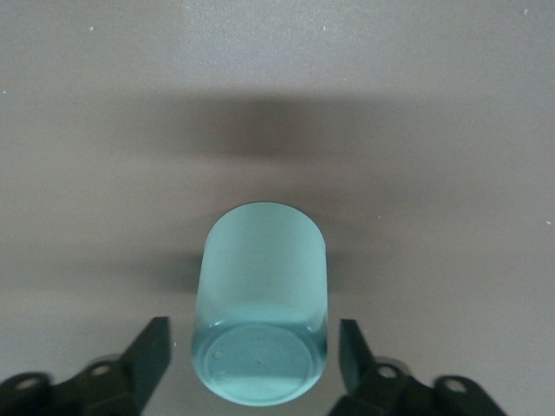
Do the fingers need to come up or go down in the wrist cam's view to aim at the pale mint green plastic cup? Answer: up
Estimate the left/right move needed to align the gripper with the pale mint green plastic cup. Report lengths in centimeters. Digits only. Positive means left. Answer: -0.4
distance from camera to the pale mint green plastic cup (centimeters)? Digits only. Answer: 12.5
